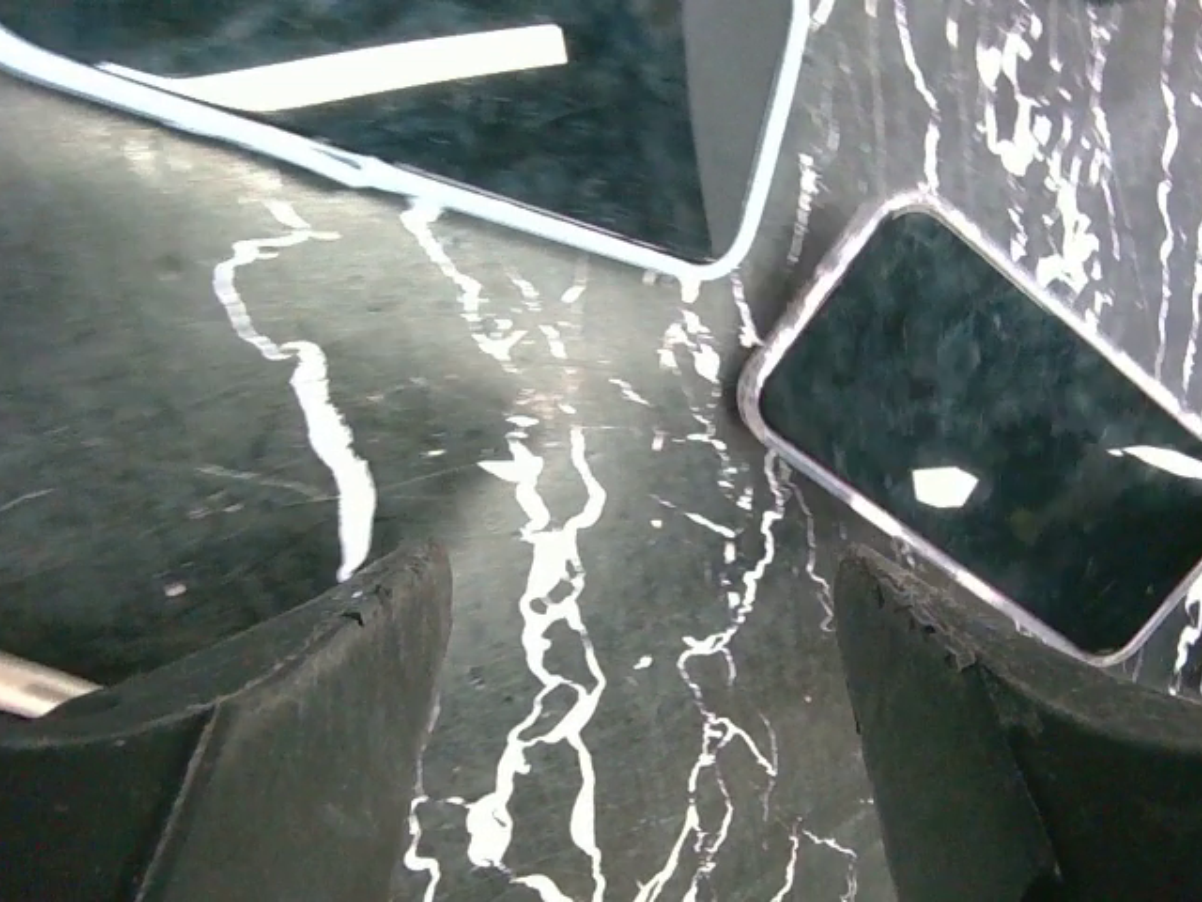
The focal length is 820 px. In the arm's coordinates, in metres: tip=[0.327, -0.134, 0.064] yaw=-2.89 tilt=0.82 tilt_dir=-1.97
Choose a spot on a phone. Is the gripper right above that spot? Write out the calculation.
Phone: at (934, 393)
Going straight down, the gripper lands at: (525, 489)
Offset right in the image ≈ 0.101 m
Offset up in the image ≈ 0.017 m
Image right, in the arm's axes = (cos(yaw), sin(yaw)) = (cos(-2.89), sin(-2.89)) = (-0.969, -0.249)
Image up, in the arm's axes = (-sin(yaw), cos(yaw)) = (0.249, -0.969)
Move = offset right · image right + offset up · image up = 0.101 · (-0.969, -0.249) + 0.017 · (0.249, -0.969) = (-0.094, -0.042) m
Target = tip + move = (0.327, -0.134) + (-0.094, -0.042) = (0.233, -0.176) m
Distance to move = √((-0.094)² + (-0.042)²) = 0.103 m
Lined up (within 0.02 m)? 0.103 ≥ 0.02, so no
